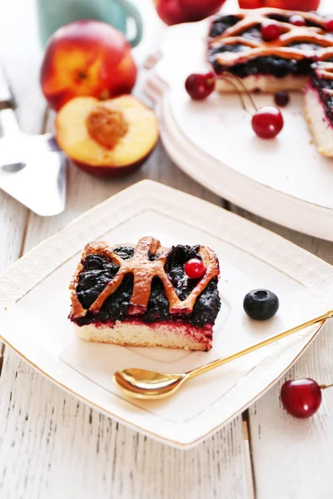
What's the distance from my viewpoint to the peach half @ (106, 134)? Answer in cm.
Roughly 61 centimeters from the viewpoint.
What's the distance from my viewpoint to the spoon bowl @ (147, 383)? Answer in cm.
Roughly 47 centimeters from the viewpoint.
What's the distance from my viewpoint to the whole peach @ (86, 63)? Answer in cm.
Roughly 66 centimeters from the viewpoint.
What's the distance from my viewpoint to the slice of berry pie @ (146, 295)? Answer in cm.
Roughly 49 centimeters from the viewpoint.
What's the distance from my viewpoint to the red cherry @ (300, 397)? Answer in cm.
Roughly 47 centimeters from the viewpoint.
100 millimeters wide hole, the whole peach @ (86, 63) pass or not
yes
